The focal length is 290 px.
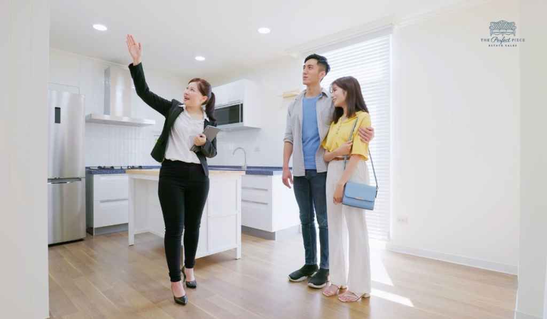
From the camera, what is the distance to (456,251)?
269cm

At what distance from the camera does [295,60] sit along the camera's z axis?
161 inches

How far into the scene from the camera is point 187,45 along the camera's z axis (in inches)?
150

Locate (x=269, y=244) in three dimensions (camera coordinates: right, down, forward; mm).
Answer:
(-45, 958, 3234)

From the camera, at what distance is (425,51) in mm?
2922

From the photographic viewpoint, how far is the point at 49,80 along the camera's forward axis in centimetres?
381

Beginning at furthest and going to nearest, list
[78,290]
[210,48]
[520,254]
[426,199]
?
[210,48]
[426,199]
[78,290]
[520,254]

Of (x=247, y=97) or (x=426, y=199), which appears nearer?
(x=426, y=199)

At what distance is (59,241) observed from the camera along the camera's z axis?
126 inches

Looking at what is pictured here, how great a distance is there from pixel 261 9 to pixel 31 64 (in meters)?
2.04

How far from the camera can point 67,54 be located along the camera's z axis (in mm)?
3977

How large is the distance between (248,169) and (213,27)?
177cm

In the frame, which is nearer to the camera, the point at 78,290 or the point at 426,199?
the point at 78,290

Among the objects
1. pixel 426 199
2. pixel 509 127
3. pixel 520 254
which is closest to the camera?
pixel 520 254

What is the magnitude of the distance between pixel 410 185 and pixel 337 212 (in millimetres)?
1526

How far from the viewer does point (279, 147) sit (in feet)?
14.0

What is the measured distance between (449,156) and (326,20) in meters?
1.89

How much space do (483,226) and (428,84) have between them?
4.70 feet

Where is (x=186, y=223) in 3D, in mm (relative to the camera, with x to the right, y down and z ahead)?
(-578, 423, 1910)

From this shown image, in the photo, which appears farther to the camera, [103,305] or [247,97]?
[247,97]

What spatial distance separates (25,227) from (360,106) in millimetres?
2021

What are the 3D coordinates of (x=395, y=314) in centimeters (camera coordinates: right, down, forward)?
(71, 90, 167)

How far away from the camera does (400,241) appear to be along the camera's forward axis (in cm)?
306
